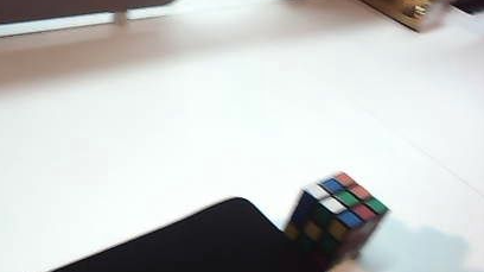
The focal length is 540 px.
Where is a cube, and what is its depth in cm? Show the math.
Pixel: (337, 214)
Opposite edges: (305, 253), (359, 185)
Size in the image = sqrt((359 - 305)^2 + (253 - 185)^2) = 87 px
True size ≈ 7.7 cm
Distance = focal length * true size / size in the image = 540 * 7.7 / 87 = 47.8 cm
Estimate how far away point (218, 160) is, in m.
0.573
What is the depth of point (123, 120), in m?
0.590
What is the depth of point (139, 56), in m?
0.695
